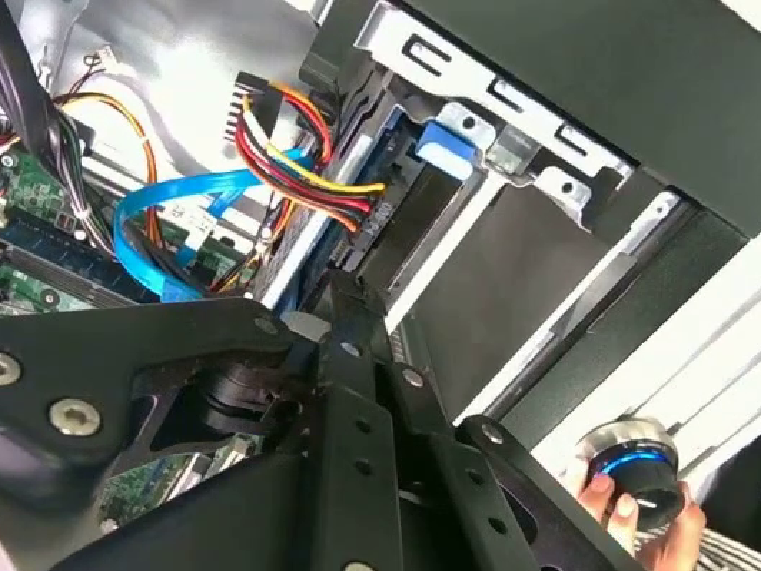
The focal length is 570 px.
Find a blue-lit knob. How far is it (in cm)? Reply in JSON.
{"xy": [632, 451], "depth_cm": 39.5}
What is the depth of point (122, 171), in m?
0.320
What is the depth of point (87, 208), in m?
0.252
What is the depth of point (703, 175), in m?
0.146
